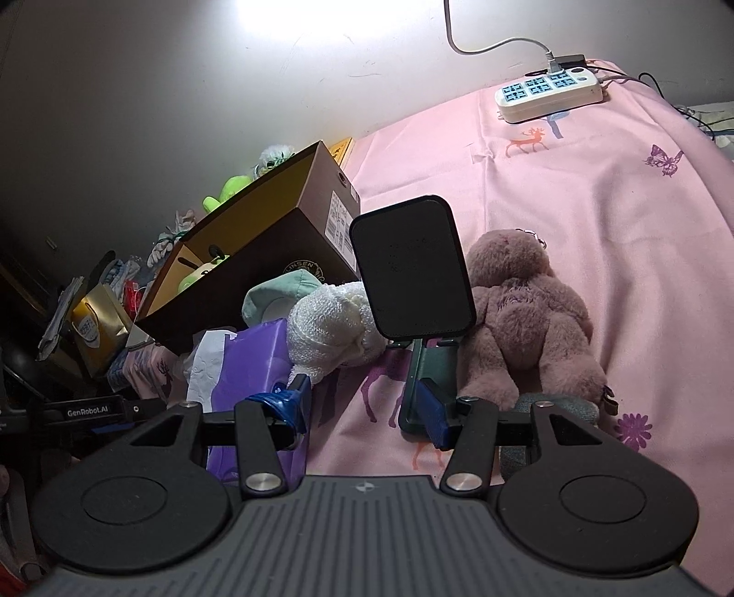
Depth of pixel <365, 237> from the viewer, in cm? Close to 21.7 cm.
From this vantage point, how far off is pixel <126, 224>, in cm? It's 102.8 cm away.
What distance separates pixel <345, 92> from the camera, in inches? Around 24.7 in.
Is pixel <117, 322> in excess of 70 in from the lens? no
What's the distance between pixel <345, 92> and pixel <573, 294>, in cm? That's roughly 63.1 cm.
